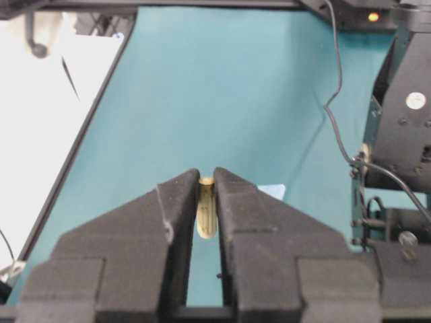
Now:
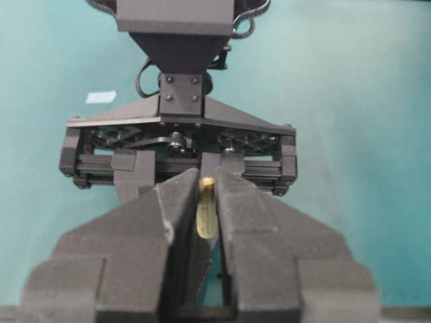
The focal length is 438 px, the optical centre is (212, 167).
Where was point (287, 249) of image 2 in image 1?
on the gripper
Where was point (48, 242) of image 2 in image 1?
out of view
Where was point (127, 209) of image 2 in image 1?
on the gripper
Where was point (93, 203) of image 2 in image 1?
out of view
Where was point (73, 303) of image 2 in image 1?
on the gripper
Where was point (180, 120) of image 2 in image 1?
out of view
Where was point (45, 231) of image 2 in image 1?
out of view
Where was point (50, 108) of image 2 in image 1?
hidden
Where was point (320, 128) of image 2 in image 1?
out of view
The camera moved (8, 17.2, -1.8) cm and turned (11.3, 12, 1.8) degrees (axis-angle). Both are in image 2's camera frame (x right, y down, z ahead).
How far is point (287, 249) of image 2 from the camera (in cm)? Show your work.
Match in image 1: it moves with the camera, so can't triangulate
Depth ≈ 8.3 cm
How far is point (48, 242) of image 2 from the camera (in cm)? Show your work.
Match in image 1: out of view, so can't triangulate
Depth ≈ 30.1 cm
